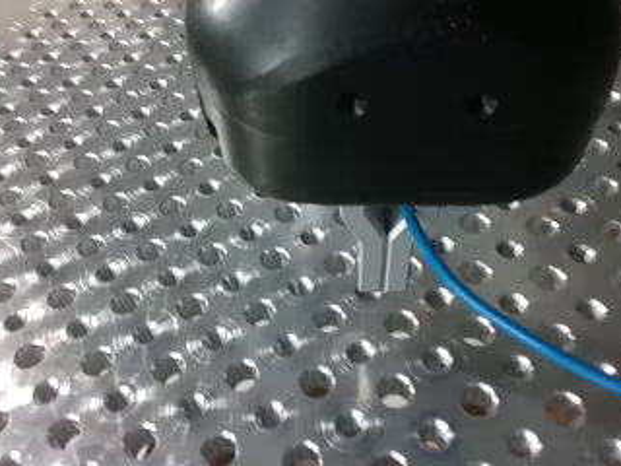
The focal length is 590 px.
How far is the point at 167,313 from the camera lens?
0.173 m

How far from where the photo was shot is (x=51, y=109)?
253 millimetres

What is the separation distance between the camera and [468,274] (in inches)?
6.71

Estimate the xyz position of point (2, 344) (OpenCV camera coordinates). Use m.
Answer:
(-0.087, 0.032, 0.171)

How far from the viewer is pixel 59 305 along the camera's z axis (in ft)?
0.588

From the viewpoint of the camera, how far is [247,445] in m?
0.142

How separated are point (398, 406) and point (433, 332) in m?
0.024

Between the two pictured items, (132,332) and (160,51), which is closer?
(132,332)

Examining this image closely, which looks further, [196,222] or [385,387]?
[196,222]

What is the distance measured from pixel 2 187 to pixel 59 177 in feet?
0.065

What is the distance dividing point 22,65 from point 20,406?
18.1 cm

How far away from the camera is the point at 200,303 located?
17.4 cm

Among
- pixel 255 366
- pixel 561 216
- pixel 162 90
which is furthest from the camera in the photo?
pixel 162 90

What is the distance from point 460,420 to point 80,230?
0.136 metres

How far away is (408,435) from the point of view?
139 mm

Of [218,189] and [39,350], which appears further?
[218,189]

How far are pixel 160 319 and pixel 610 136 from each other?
162 millimetres

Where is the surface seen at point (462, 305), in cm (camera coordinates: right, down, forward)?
(4.3, 2.0, 16.3)

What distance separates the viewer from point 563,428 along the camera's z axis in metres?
0.136

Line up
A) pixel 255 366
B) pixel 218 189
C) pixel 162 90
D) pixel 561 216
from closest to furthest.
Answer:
pixel 255 366 < pixel 561 216 < pixel 218 189 < pixel 162 90

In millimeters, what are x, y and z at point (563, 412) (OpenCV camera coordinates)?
(61, 43, 138)

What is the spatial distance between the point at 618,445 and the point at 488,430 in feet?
0.095

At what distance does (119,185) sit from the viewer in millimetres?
214
